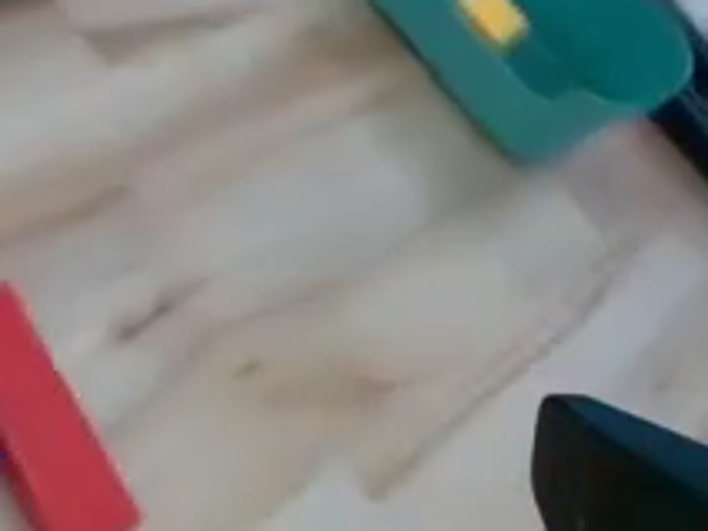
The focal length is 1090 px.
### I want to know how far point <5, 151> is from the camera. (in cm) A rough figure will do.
About 38cm.

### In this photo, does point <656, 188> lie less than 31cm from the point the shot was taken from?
No.

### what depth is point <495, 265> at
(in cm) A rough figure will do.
About 51cm.

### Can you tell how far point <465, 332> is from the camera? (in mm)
About 474mm.

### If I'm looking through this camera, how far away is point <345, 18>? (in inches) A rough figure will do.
About 21in.

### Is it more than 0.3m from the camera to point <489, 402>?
Yes.

